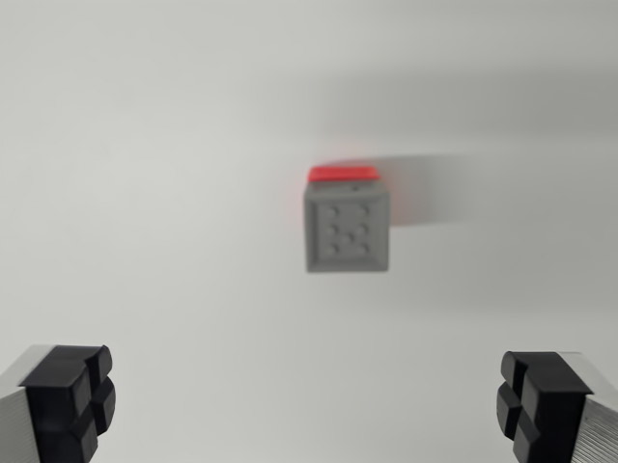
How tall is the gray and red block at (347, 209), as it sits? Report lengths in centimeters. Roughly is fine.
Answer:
Around 10 centimetres.
